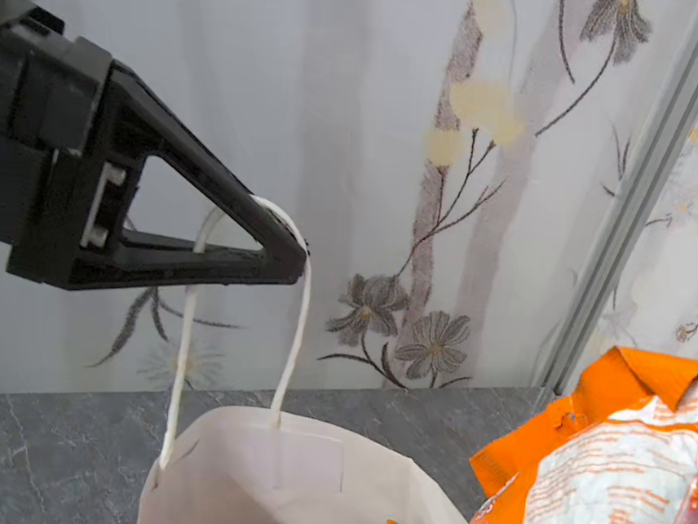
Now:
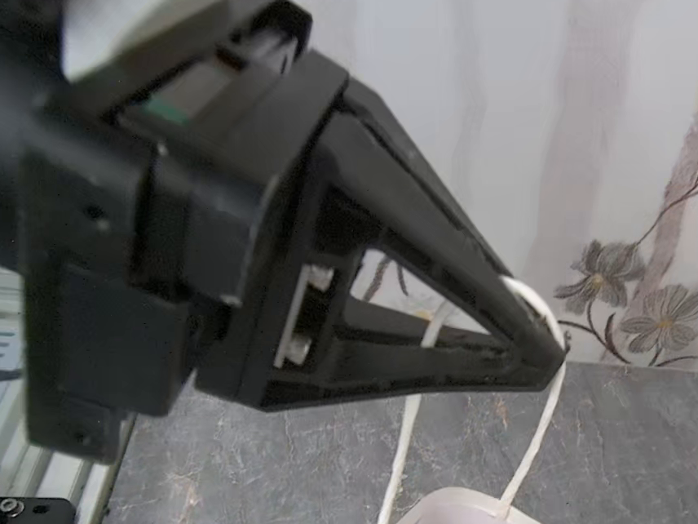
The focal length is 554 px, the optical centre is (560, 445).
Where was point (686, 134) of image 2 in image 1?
[422, 180]
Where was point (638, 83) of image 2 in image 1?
[374, 138]
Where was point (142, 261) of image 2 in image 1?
[14, 123]
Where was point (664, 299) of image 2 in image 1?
[430, 326]
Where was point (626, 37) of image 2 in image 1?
[357, 100]
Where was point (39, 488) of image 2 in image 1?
out of view
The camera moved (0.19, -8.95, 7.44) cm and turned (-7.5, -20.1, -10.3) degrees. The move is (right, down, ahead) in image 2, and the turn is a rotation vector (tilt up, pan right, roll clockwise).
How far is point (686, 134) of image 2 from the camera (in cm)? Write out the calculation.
Same point in image 1: (422, 180)
Lens distortion: small, but non-square pixels can throw off triangulation
Estimated depth ≈ 48.3 cm
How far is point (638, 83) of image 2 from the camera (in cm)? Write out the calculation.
Same point in image 1: (374, 138)
Lens distortion: small, but non-square pixels can throw off triangulation
Estimated depth ≈ 44.5 cm
